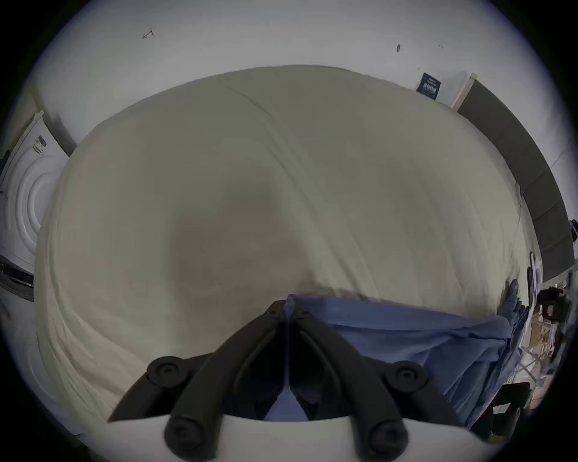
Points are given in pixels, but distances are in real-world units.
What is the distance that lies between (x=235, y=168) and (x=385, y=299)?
0.657 ft

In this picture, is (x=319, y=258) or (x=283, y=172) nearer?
(x=319, y=258)

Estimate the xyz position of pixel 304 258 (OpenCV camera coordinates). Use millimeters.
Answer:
(12, 22, 140)

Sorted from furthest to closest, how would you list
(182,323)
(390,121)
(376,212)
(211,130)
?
(390,121) > (211,130) > (376,212) > (182,323)

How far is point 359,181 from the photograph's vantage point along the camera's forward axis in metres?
0.177

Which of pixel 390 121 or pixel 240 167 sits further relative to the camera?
pixel 390 121

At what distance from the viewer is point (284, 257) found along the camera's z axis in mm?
139

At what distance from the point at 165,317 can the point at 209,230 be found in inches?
3.59

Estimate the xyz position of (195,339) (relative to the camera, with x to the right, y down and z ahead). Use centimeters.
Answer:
(-7.7, 8.8, 10.8)

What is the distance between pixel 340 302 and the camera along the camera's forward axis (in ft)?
0.421

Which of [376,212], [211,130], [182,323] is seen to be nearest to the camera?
[182,323]

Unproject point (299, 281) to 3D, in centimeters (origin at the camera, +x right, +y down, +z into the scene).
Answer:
(0.9, 4.0, 13.3)

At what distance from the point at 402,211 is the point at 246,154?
193 mm

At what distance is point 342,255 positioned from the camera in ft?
0.469

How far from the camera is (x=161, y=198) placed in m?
0.157

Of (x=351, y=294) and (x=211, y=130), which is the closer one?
(x=351, y=294)

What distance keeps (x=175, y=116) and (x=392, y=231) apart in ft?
1.344

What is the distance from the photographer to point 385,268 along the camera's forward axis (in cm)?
14.0

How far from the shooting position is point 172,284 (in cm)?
12.3

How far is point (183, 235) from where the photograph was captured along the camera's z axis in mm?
142

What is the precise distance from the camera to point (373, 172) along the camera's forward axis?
0.185 metres

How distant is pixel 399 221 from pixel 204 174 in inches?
8.73

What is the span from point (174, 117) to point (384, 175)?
1.257 feet
